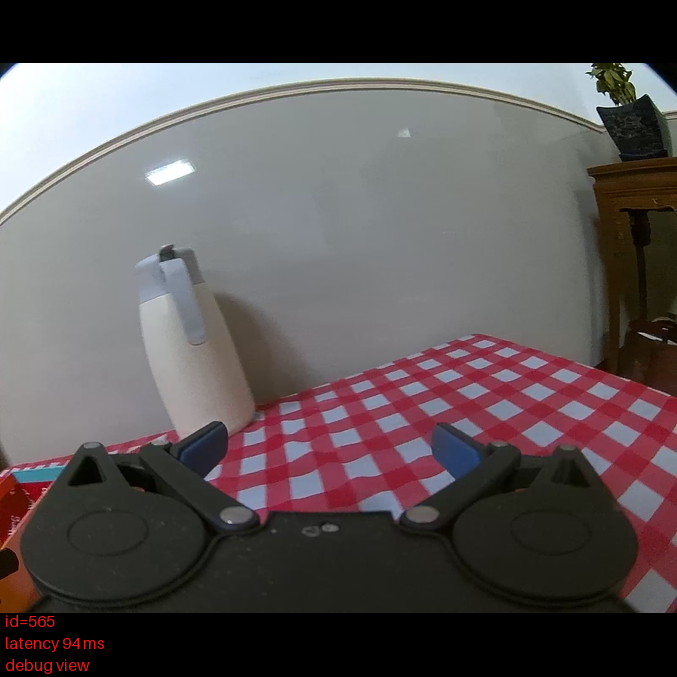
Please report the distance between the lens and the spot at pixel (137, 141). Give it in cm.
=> about 40.2 centimeters
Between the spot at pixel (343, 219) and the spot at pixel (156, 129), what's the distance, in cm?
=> about 39.9 centimeters
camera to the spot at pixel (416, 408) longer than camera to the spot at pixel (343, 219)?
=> no
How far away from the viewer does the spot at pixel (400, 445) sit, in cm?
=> about 30.3 centimeters
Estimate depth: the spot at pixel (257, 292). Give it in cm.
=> about 50.6 centimeters
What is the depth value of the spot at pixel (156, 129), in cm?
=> about 40.4 centimeters
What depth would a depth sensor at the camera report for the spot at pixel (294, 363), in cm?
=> about 54.0 centimeters
